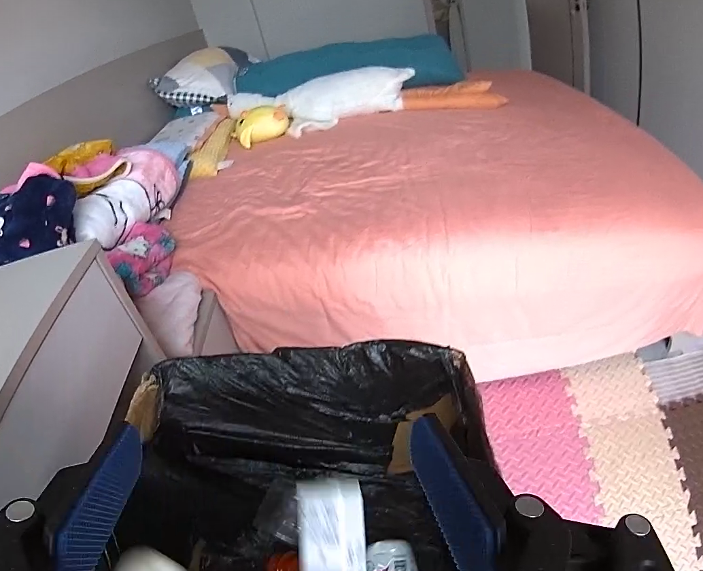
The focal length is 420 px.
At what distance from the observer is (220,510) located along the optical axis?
1.308 feet

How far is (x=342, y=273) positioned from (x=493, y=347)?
0.412 metres

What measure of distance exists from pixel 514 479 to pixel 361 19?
281.6cm

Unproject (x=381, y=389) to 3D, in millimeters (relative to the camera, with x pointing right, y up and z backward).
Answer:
(30, -97, -386)

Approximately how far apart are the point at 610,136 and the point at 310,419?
1352 mm

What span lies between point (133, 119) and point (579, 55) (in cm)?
245.8

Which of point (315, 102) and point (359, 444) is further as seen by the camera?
point (315, 102)

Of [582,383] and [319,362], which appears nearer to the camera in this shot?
[319,362]

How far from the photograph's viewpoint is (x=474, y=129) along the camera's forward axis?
128.2 centimetres

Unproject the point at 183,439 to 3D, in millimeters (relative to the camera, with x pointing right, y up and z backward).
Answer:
(-180, -169, -408)

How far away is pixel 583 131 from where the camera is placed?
1.197 m

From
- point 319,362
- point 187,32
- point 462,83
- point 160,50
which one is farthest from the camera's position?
point 187,32

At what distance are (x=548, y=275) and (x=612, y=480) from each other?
532 millimetres

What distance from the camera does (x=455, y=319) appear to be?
3.020ft

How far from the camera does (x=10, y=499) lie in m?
0.253

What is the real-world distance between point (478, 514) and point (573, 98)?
1.894 m

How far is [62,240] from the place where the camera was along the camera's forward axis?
2.081 ft

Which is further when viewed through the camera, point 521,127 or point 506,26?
point 506,26

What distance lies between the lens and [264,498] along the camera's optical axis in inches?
16.62

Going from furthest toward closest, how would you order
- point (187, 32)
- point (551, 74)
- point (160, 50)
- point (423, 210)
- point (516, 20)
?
point (516, 20)
point (551, 74)
point (187, 32)
point (160, 50)
point (423, 210)

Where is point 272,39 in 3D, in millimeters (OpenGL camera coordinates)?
(-466, 1713, -2503)

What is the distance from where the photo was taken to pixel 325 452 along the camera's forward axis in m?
0.460

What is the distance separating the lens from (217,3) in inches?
89.20
